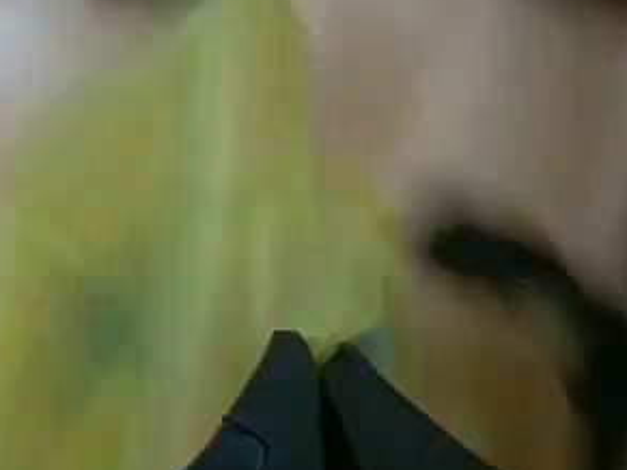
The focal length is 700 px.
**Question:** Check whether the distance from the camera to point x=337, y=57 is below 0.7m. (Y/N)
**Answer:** Y

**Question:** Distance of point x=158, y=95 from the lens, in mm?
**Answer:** 353mm

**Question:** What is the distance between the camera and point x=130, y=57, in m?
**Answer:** 0.371m

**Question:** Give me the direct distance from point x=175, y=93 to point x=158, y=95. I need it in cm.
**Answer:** 0.9cm

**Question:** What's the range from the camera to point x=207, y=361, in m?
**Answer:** 0.258m

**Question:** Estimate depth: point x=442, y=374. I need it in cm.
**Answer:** 26.8cm

